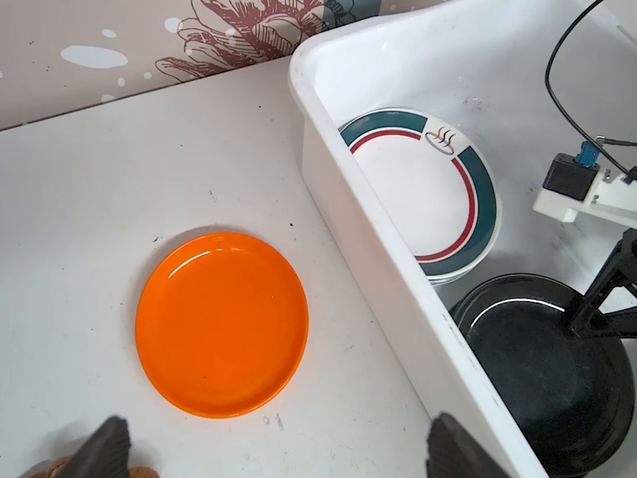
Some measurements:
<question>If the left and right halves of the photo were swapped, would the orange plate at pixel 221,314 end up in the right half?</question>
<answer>yes</answer>
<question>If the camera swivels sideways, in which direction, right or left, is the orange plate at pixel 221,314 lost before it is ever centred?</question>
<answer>right</answer>
